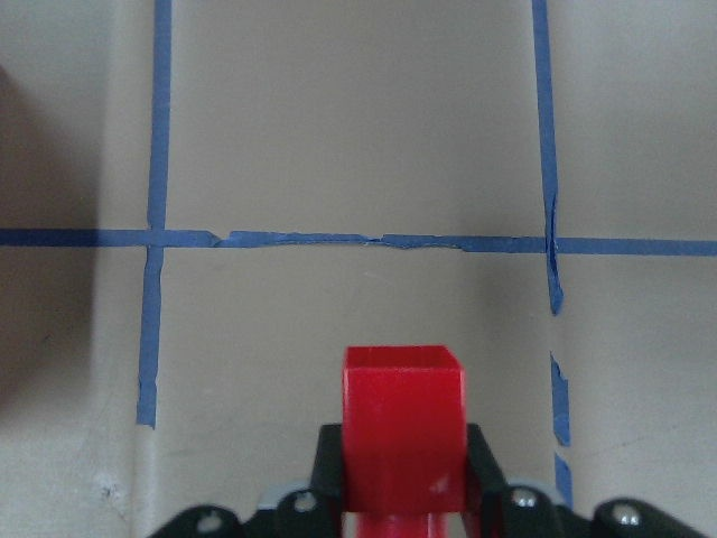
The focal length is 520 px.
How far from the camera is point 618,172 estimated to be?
331 mm

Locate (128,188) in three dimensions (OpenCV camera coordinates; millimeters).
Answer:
(-137, -44, 298)

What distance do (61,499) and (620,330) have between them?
335mm

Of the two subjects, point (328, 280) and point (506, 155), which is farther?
point (506, 155)

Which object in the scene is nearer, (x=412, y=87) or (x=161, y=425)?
(x=161, y=425)

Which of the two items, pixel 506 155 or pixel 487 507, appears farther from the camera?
pixel 506 155

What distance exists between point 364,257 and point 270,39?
145 mm

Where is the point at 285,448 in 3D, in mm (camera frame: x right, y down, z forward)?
(-45, 103, 292)

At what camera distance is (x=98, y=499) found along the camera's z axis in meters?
0.279

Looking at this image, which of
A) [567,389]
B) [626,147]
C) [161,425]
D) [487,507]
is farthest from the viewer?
[626,147]

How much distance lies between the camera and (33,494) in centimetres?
27.5

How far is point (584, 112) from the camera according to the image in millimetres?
333

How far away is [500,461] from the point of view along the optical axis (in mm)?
303

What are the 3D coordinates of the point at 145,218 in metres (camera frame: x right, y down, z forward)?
(-0.126, -0.027, 0.297)

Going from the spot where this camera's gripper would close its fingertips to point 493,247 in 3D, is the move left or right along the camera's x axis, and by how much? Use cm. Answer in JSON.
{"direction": "right", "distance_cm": 6.8}

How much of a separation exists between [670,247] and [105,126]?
0.354 meters

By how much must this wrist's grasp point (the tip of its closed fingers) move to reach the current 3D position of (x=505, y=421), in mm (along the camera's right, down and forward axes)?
(72, 33, 147)

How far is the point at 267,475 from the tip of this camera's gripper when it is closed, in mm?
156

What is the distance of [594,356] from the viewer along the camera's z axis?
316mm

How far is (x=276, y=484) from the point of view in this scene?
0.288 meters

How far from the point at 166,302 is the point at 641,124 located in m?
0.316

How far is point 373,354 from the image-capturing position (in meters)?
0.147

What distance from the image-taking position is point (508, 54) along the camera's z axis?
33.2cm

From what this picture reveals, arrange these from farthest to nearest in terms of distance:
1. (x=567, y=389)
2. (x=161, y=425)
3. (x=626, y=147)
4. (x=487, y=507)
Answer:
(x=626, y=147), (x=567, y=389), (x=161, y=425), (x=487, y=507)

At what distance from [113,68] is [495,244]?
251mm

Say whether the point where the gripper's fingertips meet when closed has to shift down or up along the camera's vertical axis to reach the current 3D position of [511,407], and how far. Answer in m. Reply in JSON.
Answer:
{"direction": "down", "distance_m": 0.024}

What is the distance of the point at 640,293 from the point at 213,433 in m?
0.270
